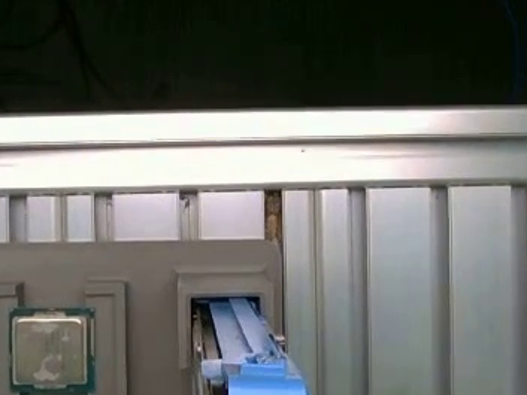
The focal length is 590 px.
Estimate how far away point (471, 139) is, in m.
0.28
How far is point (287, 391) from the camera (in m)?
0.13
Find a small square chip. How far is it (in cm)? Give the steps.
Pixel: (52, 340)
Edges: (52, 310), (52, 391)
Apparent span = 391 - 310 = 81 px
Actual span ≈ 3.5 cm
Depth = focal length × actual span / apparent span = 590 × 3.5 / 81 = 25.5 cm
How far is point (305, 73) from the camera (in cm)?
110.3
